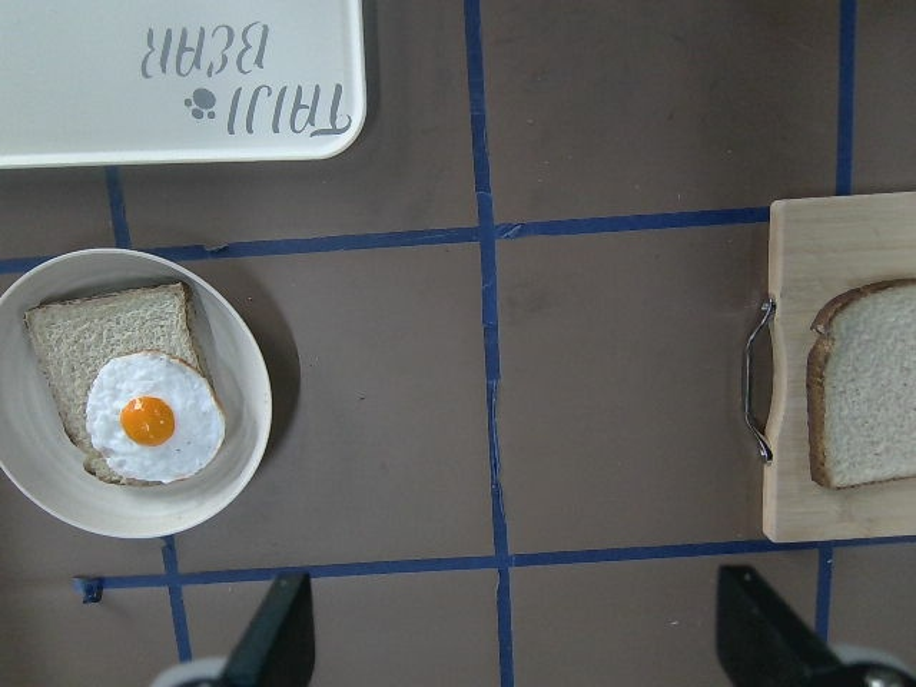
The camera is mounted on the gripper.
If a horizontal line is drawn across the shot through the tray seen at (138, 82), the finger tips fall below it.
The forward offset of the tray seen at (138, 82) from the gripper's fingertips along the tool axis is 287 millimetres.
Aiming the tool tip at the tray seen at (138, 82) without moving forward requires 222 millimetres to the left and 202 millimetres up.
